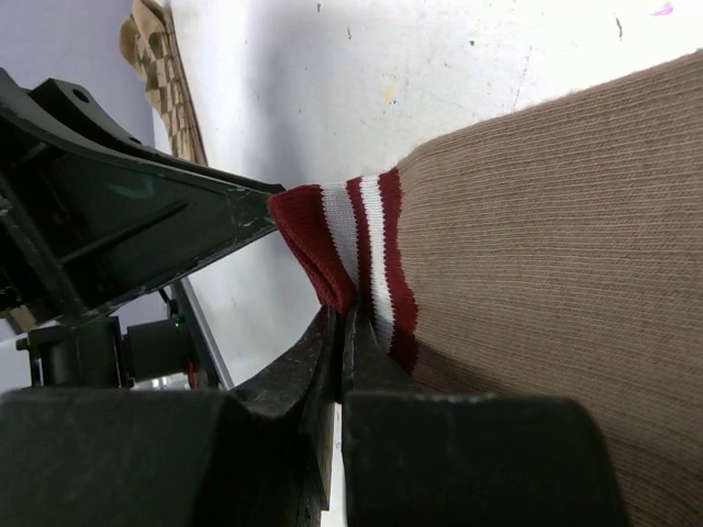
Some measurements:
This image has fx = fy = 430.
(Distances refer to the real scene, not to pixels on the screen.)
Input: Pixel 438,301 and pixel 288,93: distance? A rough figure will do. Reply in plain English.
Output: That's roughly 5 in.
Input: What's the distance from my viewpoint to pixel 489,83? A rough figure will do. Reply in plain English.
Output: That's 4 in.
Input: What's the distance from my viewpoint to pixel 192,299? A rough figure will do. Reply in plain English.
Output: It's about 18 in away.
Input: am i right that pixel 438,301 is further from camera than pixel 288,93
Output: no
